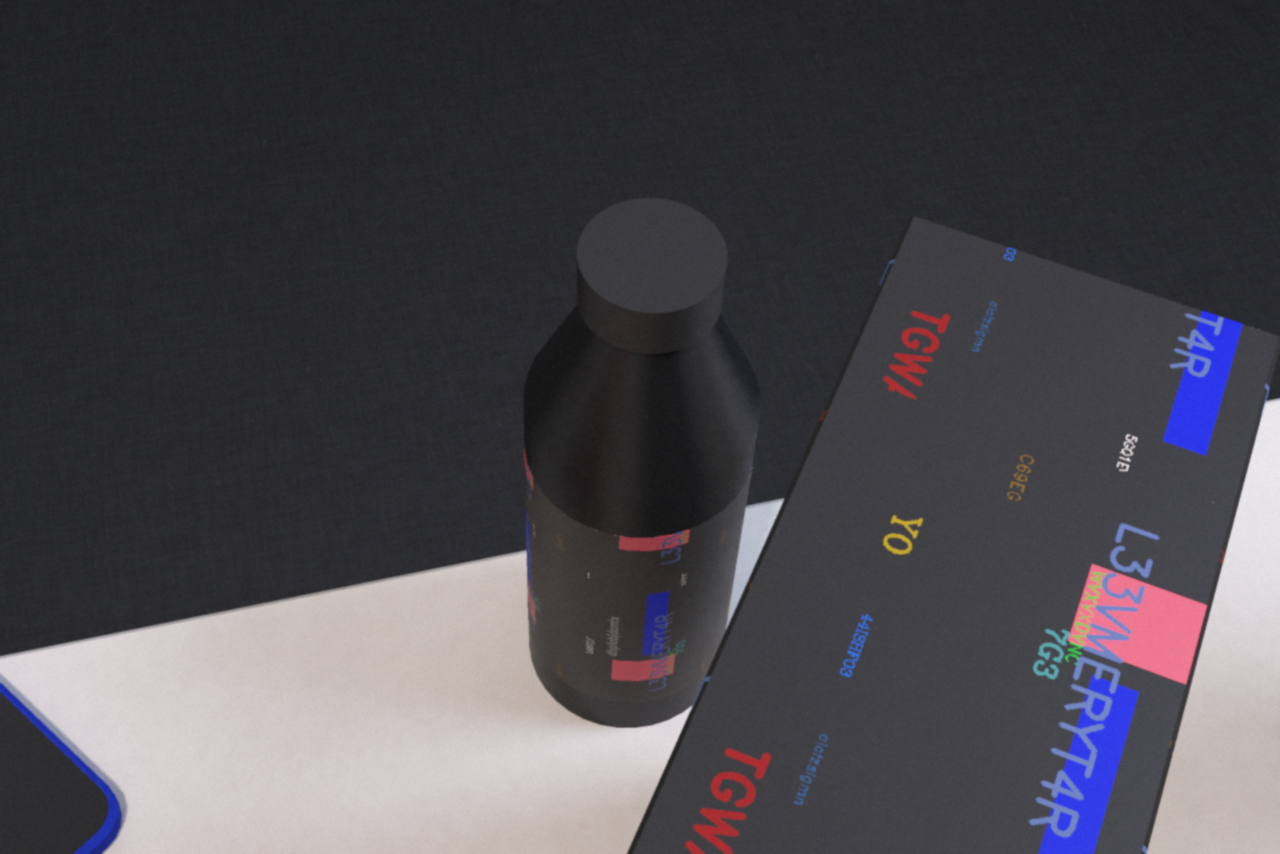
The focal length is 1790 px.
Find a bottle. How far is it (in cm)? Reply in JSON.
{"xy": [637, 469], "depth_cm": 37.6}
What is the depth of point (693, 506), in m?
0.388
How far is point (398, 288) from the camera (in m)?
1.389
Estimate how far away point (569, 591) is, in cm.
42.2
